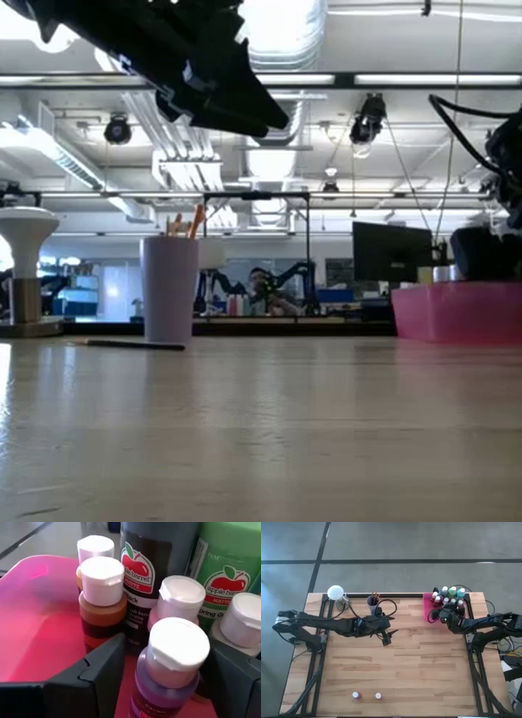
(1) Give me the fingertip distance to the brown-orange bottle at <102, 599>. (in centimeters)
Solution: 5 cm
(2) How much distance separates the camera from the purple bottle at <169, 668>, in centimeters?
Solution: 8 cm
